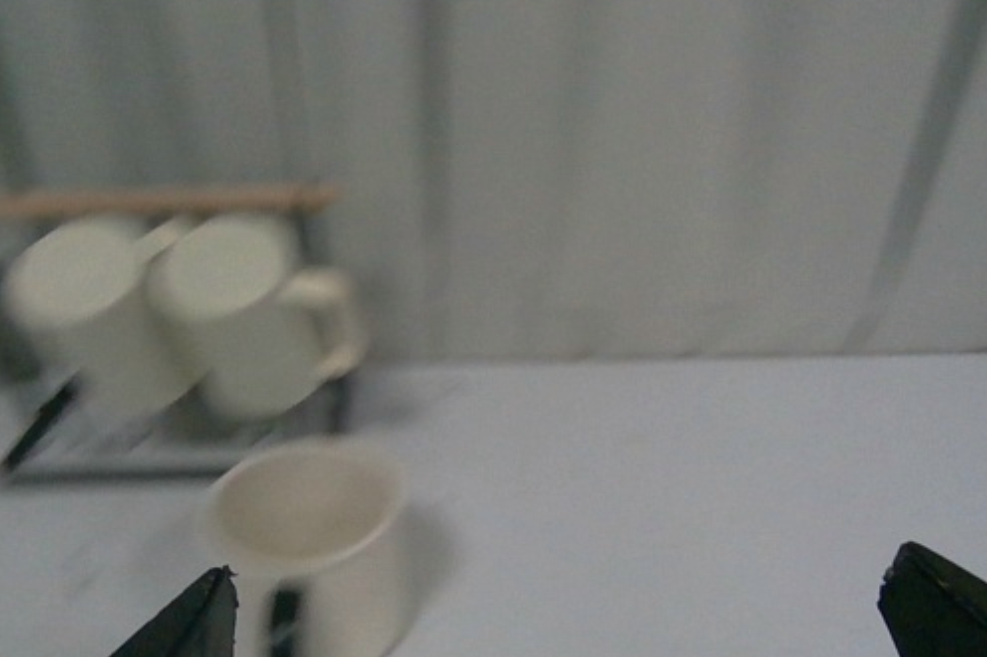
### State the lateral offset of the cup at column 305, row 518 with respect to the gripper tips. (in m) Roughly is fine.
0.10 meters left.

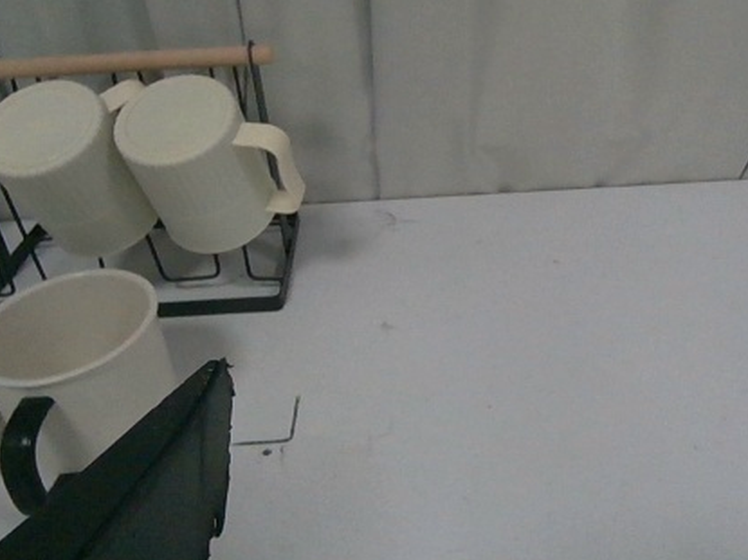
### State the lateral offset of the cup at column 199, row 166 with respect to the gripper tips. (in m) Roughly is fine.
0.15 meters left.

